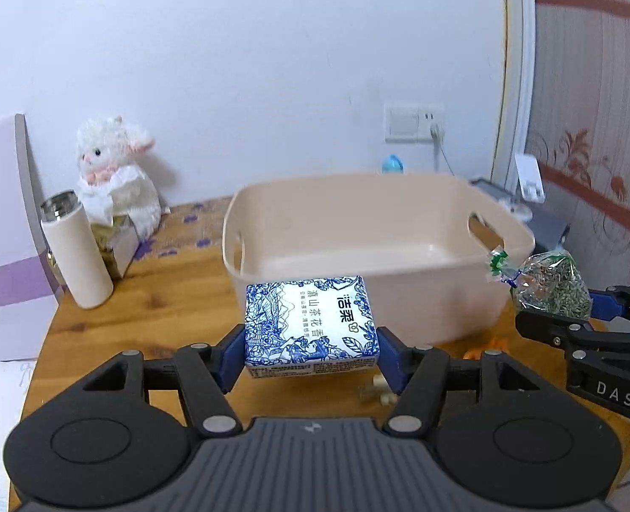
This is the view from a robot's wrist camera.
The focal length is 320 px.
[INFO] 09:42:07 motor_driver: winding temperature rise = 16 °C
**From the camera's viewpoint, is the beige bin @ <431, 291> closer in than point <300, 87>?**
Yep.

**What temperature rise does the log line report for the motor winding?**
The log line reports a temperature rise of 16 °C.

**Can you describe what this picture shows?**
A wooden table against a pale wall holds a large beige bin, a white bottle and a fluffy white plush toy, with black robotic grippers in the foreground, one of them holding a blue-and-white box.

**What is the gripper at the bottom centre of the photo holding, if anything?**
It is holding a white box with blue floral patterns and Chinese characters.

